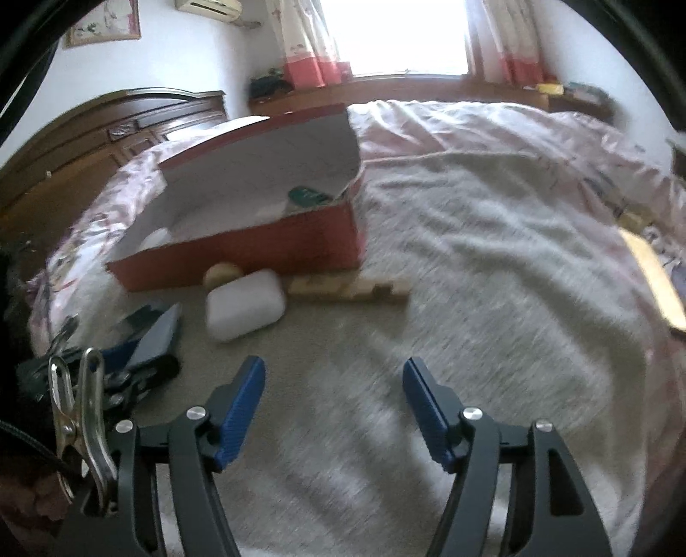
The estimated depth of the surface at (215, 220) from the camera is 28.4 cm.
The picture puts the surface at (433, 498) at a depth of 8.4 cm.
Taking depth into account, the surface at (461, 425) and the surface at (533, 380) are 7.3 cm apart.
The camera is separated from the surface at (461, 425) by 6.8 cm.
From the lens, the surface at (374, 473) is about 10.0 cm away.
The z-distance from the camera to the surface at (270, 489) is 10.2 cm.
Seen from the camera, the surface at (533, 380) lies at a depth of 10.2 cm.
The z-distance from the camera to the surface at (242, 185) is 30.7 cm.
